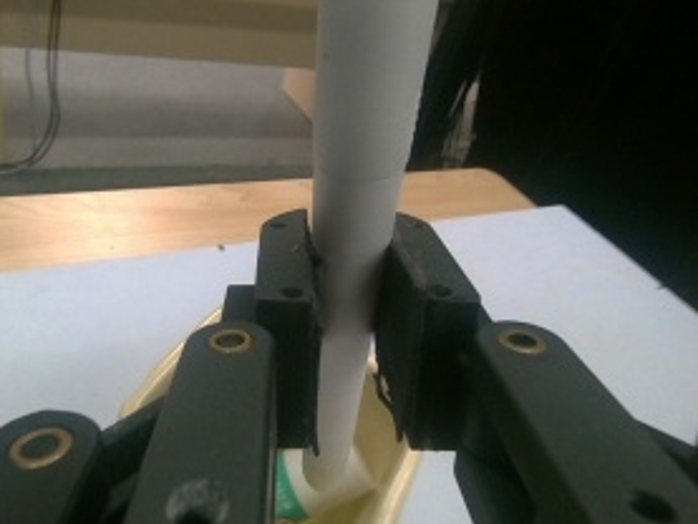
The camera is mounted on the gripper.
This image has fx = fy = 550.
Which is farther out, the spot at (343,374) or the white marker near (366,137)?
the spot at (343,374)
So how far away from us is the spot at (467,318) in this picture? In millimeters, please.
about 82 mm
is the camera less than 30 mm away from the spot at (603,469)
no
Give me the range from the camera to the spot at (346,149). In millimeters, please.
about 86 mm
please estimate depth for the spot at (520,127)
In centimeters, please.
about 134.2 cm
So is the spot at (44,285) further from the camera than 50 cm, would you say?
no
